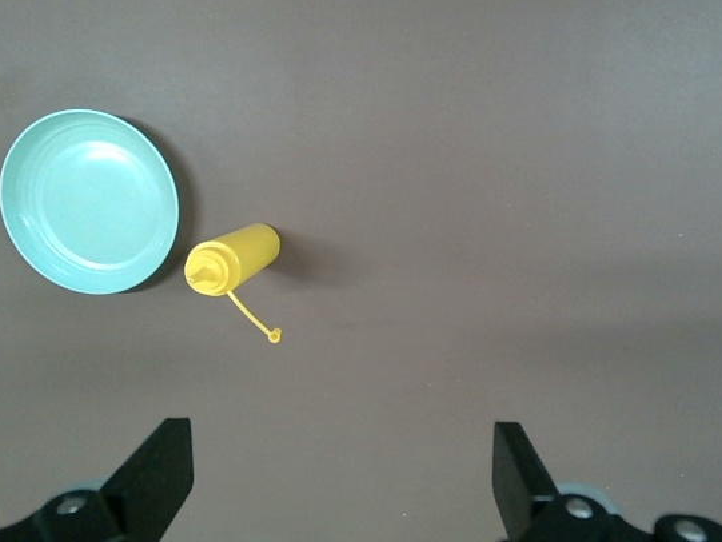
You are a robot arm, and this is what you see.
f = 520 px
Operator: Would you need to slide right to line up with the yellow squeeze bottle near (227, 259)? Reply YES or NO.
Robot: NO
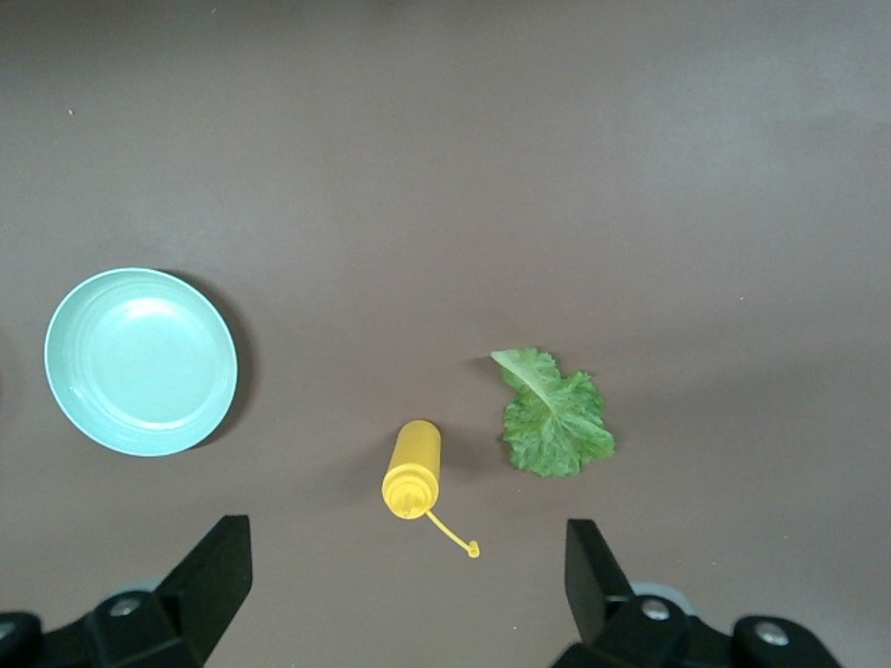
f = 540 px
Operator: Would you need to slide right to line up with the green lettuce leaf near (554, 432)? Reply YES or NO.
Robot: YES
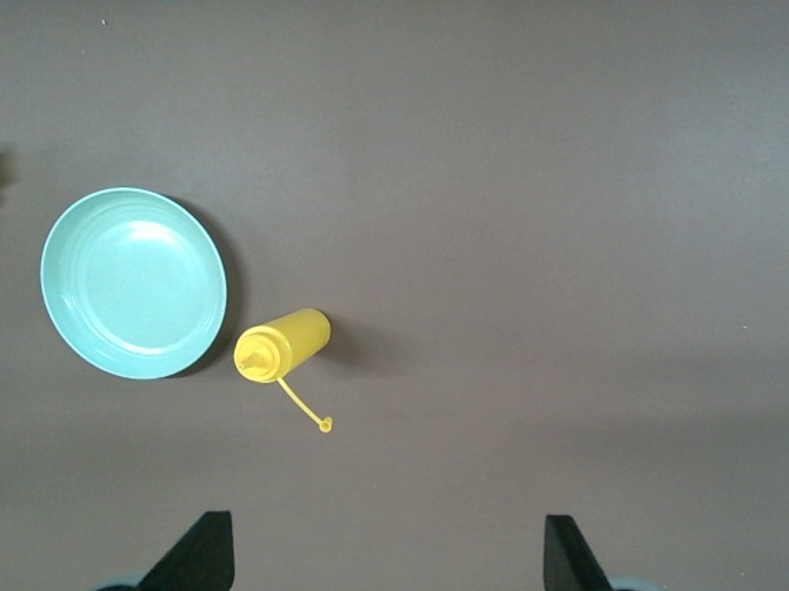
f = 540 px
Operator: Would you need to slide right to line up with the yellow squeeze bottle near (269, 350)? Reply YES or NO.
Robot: NO
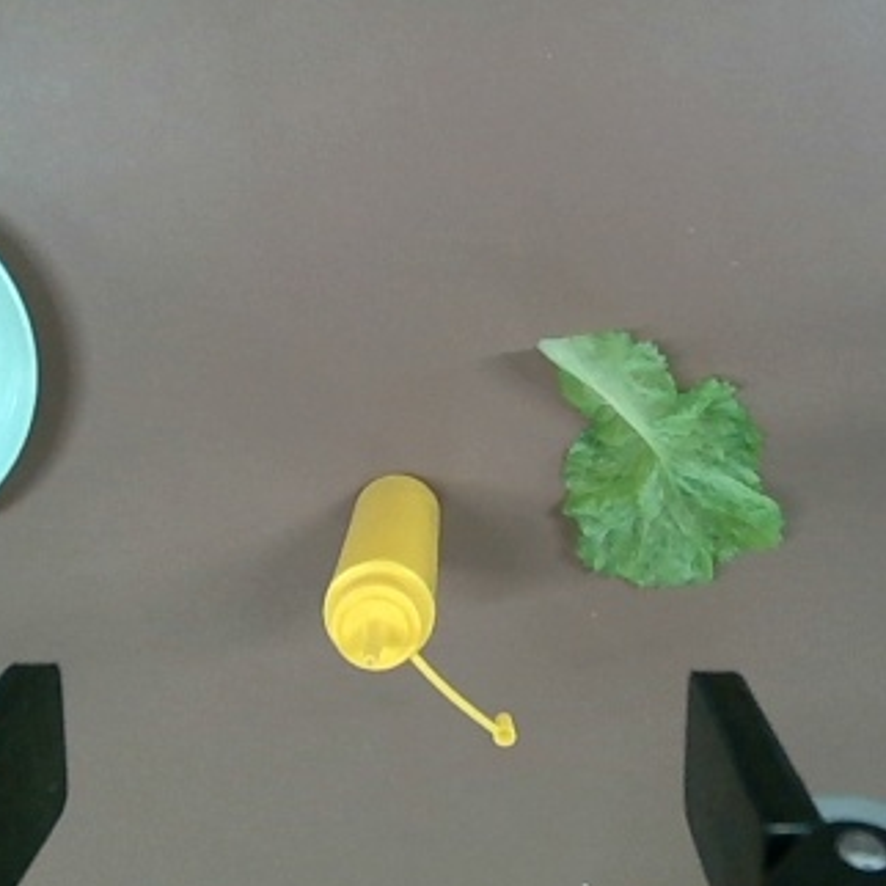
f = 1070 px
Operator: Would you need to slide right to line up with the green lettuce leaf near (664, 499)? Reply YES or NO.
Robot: YES
